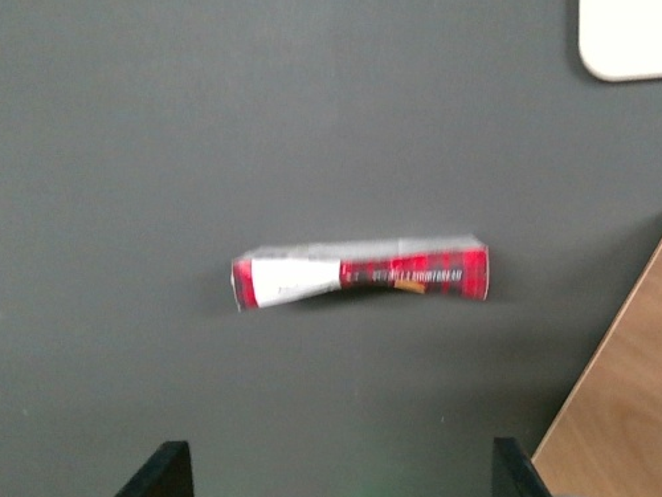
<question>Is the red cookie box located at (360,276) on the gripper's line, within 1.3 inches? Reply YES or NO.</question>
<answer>YES</answer>
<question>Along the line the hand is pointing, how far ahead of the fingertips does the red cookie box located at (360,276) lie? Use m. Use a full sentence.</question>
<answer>Looking down the gripper's axis, the fingertips are behind the red cookie box located at (360,276) by 0.255 meters.</answer>
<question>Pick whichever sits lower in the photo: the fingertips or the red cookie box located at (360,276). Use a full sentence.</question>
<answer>In the photo, the fingertips appear lower than the red cookie box located at (360,276).</answer>
